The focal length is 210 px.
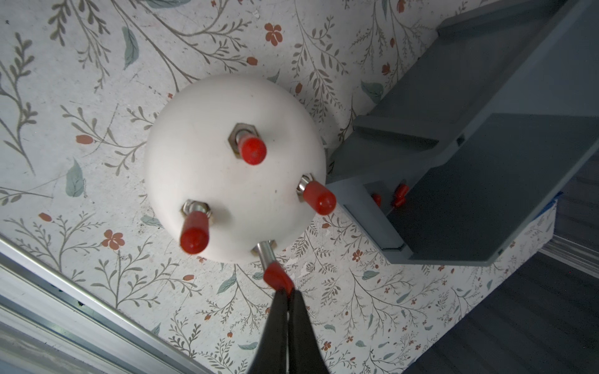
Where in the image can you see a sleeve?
(277, 278)

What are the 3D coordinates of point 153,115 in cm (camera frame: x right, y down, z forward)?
(-11.6, -5.4, 17.7)

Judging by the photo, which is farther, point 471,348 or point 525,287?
point 525,287

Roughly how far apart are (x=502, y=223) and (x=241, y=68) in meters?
0.295

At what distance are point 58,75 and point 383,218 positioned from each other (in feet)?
0.948

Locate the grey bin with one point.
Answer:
(454,180)

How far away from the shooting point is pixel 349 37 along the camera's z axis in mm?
209

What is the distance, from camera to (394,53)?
23.0 centimetres

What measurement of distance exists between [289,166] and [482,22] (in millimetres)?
247

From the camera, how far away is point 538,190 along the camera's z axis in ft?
0.703

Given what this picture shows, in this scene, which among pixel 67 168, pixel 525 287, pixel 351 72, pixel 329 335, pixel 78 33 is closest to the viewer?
pixel 78 33

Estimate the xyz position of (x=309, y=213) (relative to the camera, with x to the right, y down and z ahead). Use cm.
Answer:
(1.2, 1.7, 13.0)

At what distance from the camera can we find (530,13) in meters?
0.166

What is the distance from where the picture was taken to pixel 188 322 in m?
0.249

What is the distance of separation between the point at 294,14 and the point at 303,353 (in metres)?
0.226

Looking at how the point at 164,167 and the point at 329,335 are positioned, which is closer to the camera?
the point at 164,167

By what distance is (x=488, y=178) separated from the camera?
25.2 cm

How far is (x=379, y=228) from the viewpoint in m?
0.221

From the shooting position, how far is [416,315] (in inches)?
16.34

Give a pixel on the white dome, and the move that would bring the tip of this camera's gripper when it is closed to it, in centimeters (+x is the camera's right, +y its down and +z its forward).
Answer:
(227, 180), offset (-3.3, -5.2, 1.2)
